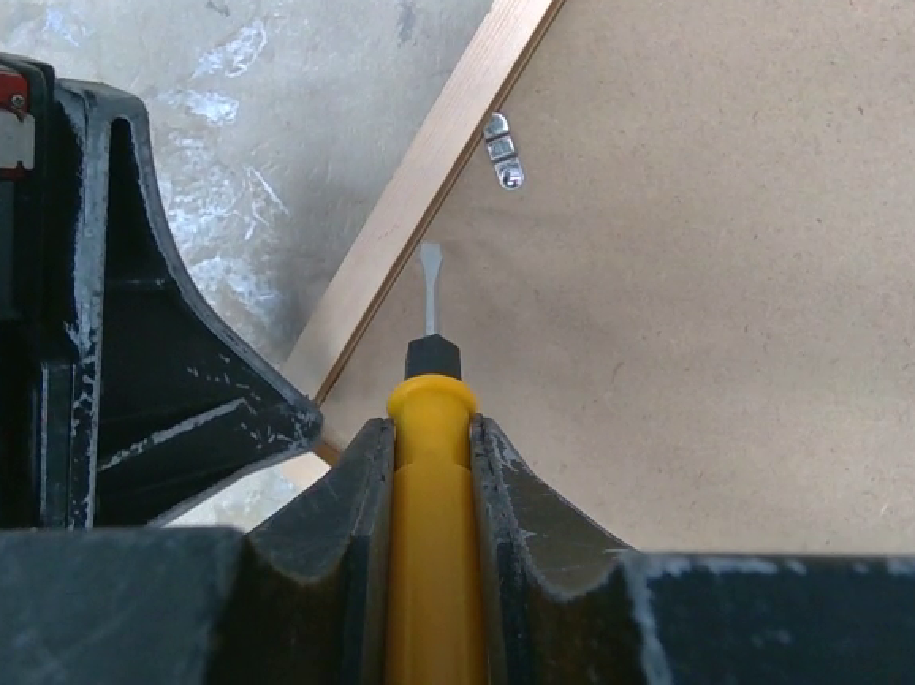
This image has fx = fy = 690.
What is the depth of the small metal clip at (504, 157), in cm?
20.5
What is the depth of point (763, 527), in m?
0.199
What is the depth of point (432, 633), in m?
0.091
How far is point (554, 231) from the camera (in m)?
0.205
